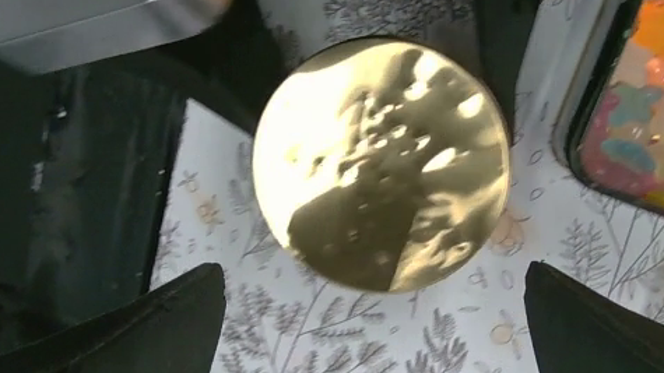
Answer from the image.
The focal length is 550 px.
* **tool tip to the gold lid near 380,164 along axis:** 3.9 centimeters
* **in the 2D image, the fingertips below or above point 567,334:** above
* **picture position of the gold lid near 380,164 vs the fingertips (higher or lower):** higher
